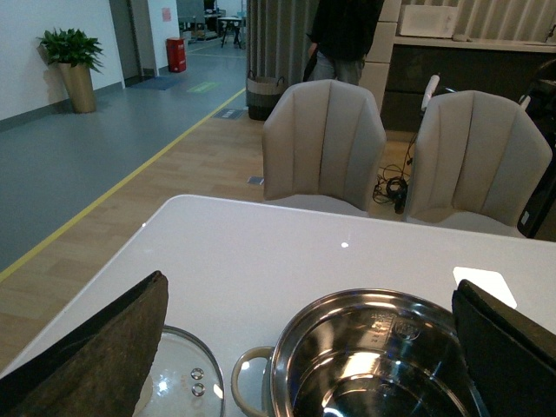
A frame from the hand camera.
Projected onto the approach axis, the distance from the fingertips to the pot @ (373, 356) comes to 7.4 in.
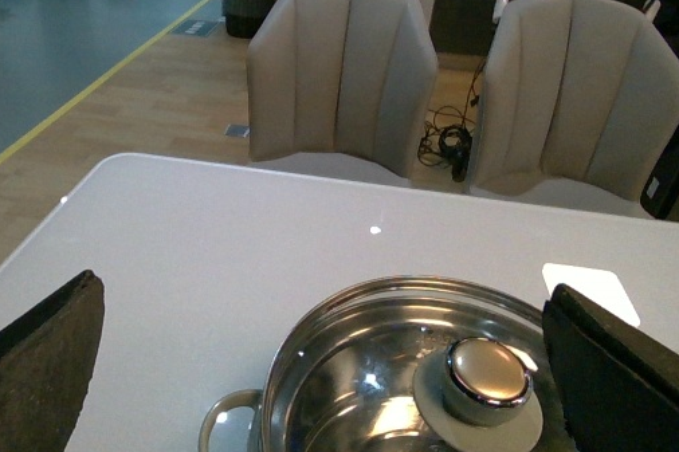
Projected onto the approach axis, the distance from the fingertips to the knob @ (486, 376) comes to 4.4 in.
